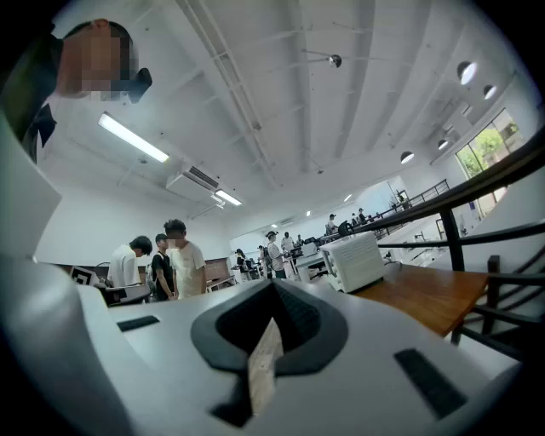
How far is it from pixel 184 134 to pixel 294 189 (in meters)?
4.012

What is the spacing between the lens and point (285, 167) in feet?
13.649

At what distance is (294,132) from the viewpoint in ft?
9.642

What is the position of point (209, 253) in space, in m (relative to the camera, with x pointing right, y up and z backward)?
(-2.076, -1.277, -3.864)

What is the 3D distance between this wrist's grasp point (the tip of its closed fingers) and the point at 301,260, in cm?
259.3

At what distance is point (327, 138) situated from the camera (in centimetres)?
342.6

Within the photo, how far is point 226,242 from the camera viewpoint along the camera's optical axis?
16.180 feet

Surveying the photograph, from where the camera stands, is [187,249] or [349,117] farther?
[349,117]

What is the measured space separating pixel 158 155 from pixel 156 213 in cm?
179.0

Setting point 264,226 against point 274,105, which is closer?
point 274,105

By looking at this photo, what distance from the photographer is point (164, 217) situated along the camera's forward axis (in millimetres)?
2761

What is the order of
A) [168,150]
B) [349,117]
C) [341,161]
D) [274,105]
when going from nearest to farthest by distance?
1. [168,150]
2. [274,105]
3. [349,117]
4. [341,161]

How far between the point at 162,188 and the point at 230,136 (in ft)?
6.804

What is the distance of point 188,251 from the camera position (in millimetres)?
1148

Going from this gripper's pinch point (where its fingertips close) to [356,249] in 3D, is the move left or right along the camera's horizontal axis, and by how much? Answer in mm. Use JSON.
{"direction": "right", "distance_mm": 423}

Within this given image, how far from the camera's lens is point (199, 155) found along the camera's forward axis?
2.479m

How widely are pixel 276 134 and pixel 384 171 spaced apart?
4.522 meters

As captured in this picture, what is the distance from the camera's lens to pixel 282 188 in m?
5.055

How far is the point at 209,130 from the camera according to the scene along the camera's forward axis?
2.090 meters

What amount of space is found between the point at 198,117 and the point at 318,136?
312.2 cm

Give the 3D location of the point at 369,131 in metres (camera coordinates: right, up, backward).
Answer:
(3.302, 2.832, -3.269)

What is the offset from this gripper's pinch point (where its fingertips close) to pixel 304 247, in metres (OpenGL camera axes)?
(0.710, -0.662, -2.583)

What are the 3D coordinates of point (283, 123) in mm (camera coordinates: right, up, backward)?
(277, 2124, -2617)

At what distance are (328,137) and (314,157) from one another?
840 millimetres

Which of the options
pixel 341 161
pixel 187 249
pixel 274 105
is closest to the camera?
pixel 187 249

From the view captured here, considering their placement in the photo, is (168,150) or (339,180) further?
(339,180)

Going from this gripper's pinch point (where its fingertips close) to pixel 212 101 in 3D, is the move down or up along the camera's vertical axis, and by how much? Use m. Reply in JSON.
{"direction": "up", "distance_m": 1.959}
